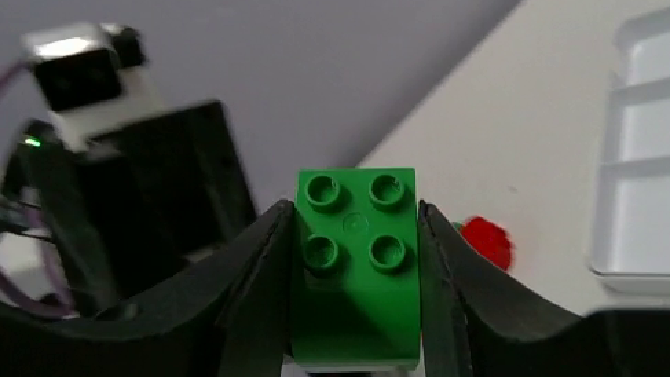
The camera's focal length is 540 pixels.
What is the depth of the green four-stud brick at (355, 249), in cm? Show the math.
Physical size ≈ 5.0 cm
Edge pixels: (355, 169), (355, 372)
Apparent size = 372 − 169 = 203 px
Distance = focal length × physical size ÷ apparent size = 540 × 5.0 ÷ 203 = 13.3 cm
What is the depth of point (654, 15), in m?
0.524
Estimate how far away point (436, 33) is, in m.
0.798
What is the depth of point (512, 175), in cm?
61.3
